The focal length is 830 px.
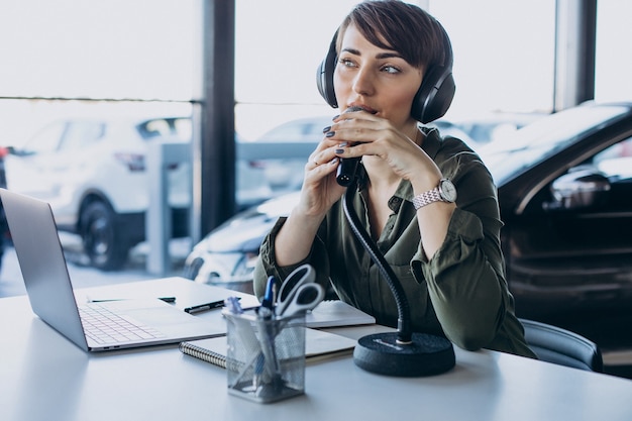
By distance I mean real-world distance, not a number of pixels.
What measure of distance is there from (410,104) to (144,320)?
71 centimetres

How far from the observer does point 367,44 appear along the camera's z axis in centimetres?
173

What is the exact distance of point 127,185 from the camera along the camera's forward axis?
4742 millimetres

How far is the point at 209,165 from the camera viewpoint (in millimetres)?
4461

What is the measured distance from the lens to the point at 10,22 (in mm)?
3918

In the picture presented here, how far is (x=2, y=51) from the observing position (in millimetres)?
3893

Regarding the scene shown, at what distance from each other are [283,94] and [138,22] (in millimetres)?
940

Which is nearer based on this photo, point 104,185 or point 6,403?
point 6,403

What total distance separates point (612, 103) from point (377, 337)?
2.39m

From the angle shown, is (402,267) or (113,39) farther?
(113,39)

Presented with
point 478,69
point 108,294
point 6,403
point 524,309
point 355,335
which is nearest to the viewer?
point 6,403

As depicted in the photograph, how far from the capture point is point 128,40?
14.4 ft

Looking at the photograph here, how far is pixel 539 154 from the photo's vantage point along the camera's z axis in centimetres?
312

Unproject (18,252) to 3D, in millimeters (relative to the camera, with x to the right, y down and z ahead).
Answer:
(-581, 83, 1622)

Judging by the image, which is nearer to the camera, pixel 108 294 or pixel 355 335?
pixel 355 335

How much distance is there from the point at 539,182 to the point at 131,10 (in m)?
2.43

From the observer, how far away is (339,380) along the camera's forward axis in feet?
4.04

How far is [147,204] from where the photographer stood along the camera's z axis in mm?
4793

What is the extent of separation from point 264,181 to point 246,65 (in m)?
0.95

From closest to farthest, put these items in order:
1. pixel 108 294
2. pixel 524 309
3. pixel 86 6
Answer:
1. pixel 108 294
2. pixel 524 309
3. pixel 86 6

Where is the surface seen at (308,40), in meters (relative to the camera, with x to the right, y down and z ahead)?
(-0.04, -1.01, 4.93)

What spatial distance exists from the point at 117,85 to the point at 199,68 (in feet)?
1.43

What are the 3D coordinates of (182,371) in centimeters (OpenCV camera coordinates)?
(-21, 25, 129)
